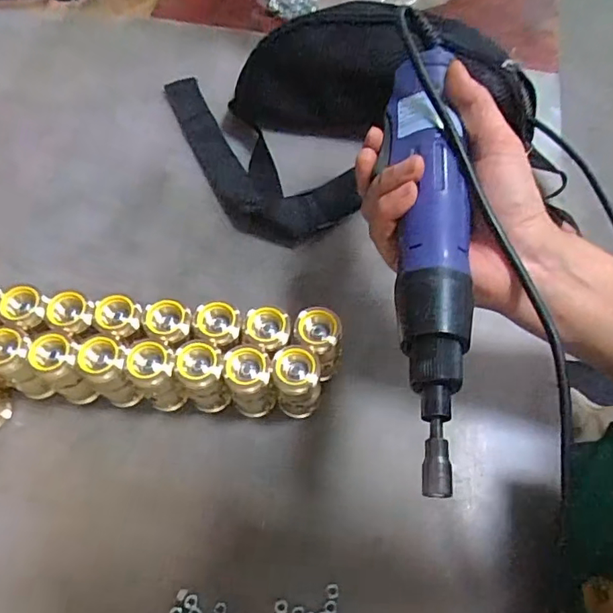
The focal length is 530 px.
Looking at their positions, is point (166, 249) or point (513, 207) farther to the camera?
point (166, 249)

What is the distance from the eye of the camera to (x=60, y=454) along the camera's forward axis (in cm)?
37.8

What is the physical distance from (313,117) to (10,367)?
353 millimetres

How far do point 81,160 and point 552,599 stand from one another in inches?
20.09

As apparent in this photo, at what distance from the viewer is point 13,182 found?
48.5 centimetres

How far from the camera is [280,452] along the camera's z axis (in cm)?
37.5

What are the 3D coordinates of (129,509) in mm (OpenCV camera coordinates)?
(-120, 138, 357)

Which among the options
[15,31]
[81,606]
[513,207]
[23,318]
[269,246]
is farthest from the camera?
[15,31]

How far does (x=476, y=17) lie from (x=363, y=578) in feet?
2.050

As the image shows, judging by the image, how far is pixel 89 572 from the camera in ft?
1.105

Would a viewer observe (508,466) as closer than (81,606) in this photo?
No

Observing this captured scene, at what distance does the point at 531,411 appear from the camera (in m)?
0.412

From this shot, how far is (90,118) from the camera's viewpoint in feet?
1.697

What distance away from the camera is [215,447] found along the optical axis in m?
0.375

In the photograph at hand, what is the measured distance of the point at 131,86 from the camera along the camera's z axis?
54.8 cm

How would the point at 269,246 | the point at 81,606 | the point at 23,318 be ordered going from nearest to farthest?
the point at 81,606
the point at 23,318
the point at 269,246

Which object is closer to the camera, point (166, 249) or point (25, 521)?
point (25, 521)

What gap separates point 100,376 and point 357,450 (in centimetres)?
18.4

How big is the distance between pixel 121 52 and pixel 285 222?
26.9 cm

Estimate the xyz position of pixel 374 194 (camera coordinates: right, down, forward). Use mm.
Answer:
(37, -60, 290)

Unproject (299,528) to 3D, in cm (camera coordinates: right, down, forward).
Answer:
(-0.5, 15.2, 35.6)

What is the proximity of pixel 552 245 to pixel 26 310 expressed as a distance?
33.2cm

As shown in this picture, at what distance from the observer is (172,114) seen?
522mm
